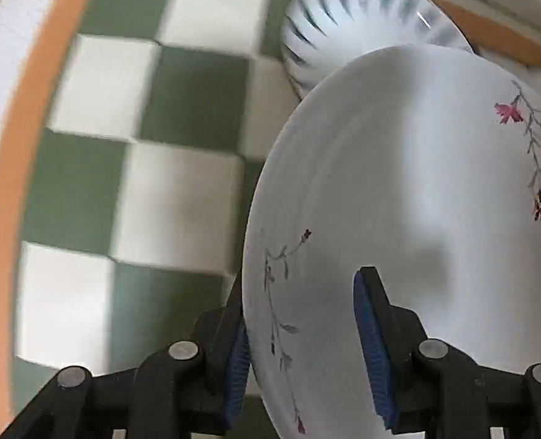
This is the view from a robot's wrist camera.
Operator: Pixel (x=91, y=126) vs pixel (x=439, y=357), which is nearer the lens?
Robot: Pixel (x=439, y=357)
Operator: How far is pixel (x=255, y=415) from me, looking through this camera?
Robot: Approximately 9.5 inches
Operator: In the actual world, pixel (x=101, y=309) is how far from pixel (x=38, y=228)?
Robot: Approximately 2.8 inches
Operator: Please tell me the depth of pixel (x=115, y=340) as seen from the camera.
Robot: Approximately 9.0 inches
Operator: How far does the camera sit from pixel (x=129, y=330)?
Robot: Approximately 9.1 inches
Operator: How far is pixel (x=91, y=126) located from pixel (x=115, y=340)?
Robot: Approximately 5.9 inches
